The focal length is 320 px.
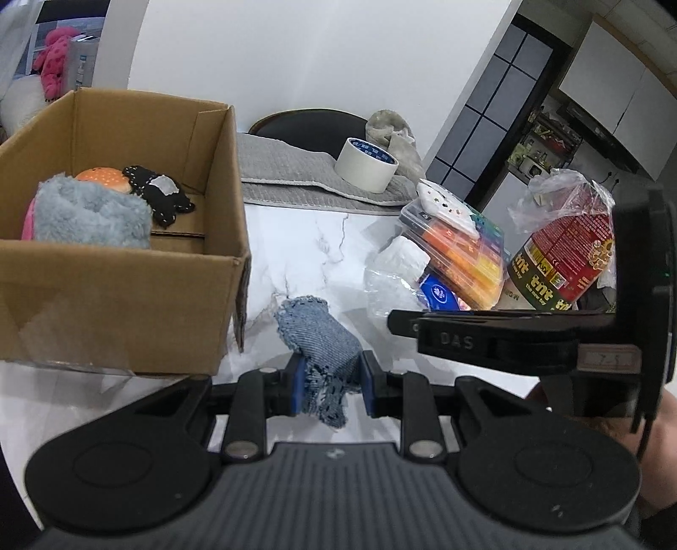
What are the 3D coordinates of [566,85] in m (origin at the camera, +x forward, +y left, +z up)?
(1.293, -1.503, 1.267)

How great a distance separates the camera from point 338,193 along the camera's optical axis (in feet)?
1.27

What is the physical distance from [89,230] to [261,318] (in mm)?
135

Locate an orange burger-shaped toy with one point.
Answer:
(104, 180)

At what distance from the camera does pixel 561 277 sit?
274 mm

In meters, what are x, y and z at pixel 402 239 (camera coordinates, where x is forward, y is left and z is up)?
(0.300, -0.067, 0.042)

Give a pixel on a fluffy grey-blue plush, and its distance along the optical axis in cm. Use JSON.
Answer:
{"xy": [93, 216], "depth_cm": 11.2}

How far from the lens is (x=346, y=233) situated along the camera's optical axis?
348mm

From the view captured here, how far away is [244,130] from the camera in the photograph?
0.82 m

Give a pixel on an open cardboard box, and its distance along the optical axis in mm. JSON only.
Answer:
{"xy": [127, 296], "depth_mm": 97}

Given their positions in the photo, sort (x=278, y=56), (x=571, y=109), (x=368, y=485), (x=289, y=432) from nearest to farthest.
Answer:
(x=368, y=485)
(x=289, y=432)
(x=278, y=56)
(x=571, y=109)

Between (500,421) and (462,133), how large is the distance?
2.64m

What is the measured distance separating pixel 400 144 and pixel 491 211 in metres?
1.43

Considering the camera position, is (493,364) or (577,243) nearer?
(493,364)

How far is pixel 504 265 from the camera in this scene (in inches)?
13.51

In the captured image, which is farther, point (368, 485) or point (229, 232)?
point (229, 232)

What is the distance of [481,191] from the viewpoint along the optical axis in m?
2.25

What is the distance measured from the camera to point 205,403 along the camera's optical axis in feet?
0.28

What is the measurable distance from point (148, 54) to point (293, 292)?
1.895 ft

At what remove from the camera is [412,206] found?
0.33m
